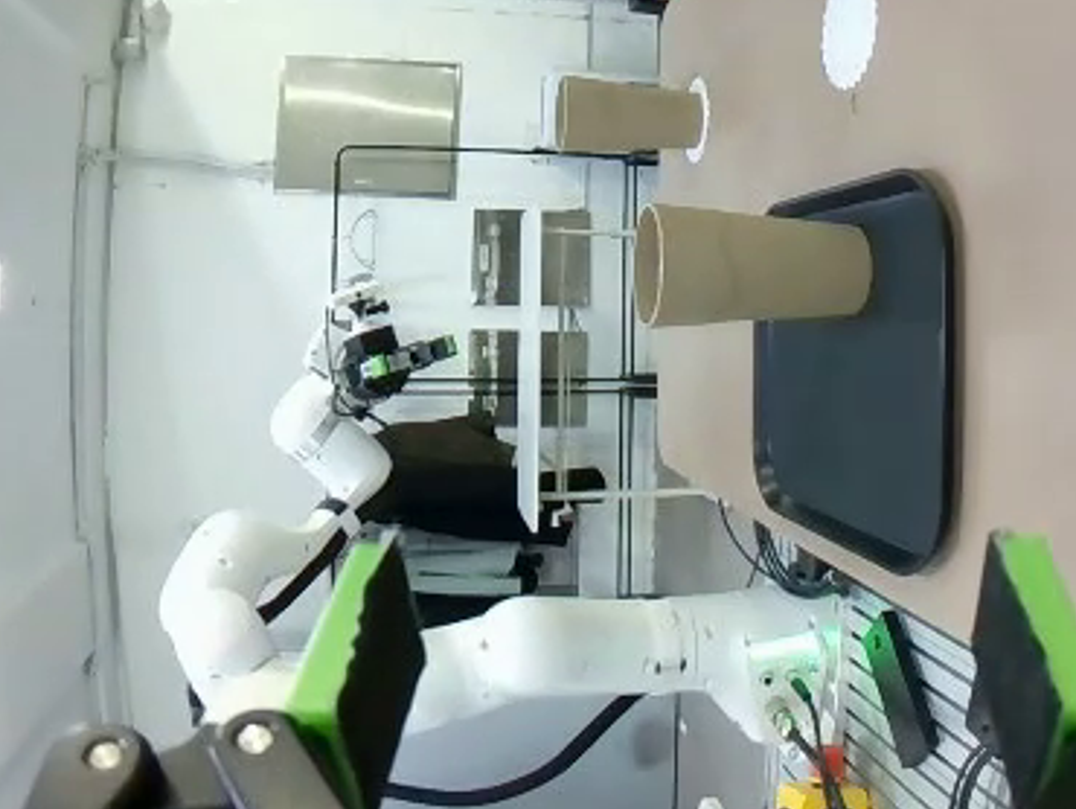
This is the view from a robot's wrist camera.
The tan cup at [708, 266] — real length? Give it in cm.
16.9 centimeters
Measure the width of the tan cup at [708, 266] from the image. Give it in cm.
7.0 centimeters
